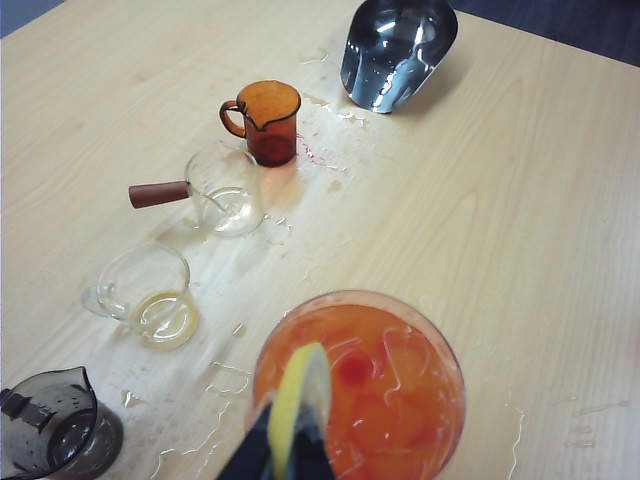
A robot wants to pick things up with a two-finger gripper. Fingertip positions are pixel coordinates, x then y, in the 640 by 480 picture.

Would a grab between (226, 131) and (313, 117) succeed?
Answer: Yes

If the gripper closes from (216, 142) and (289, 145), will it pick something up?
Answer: No

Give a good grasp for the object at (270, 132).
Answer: [[228, 126], [311, 122]]

